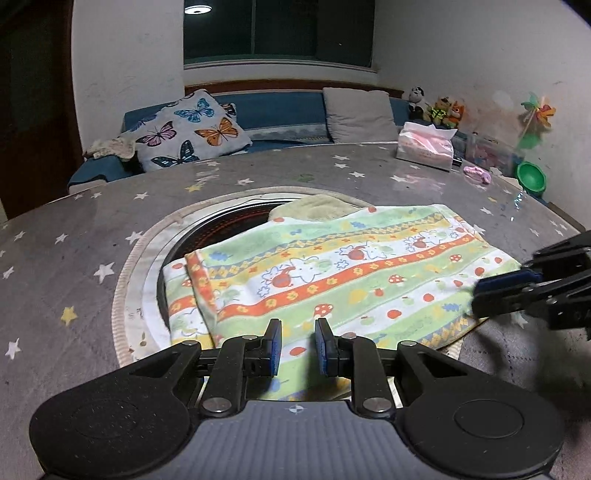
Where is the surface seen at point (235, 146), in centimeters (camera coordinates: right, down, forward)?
(-34.9, -61.8, 139.4)

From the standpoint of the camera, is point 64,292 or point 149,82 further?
point 149,82

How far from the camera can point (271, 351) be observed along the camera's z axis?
110 millimetres

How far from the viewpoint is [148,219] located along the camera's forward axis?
0.994ft

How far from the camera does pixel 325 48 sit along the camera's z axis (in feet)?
7.437

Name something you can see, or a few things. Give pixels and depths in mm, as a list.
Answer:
- plain green cloth (314,209): 319 mm
- patterned cloth (332,273): 209 mm
- star-print table (74,236): 271 mm

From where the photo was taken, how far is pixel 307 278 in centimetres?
20.6

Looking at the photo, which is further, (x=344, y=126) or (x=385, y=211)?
(x=344, y=126)

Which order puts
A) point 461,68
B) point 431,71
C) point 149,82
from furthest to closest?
1. point 431,71
2. point 461,68
3. point 149,82

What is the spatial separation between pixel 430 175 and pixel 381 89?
8.414ft

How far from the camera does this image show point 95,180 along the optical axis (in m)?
0.871

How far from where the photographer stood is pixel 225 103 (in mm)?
1531

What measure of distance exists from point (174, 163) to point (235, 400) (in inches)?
54.95

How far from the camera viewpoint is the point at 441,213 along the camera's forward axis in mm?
294

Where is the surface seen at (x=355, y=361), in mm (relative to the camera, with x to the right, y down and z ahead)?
(19, 34, 87)

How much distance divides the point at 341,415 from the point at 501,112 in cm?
237.9

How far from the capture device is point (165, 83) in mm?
1394

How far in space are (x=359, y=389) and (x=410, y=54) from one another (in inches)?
119.90
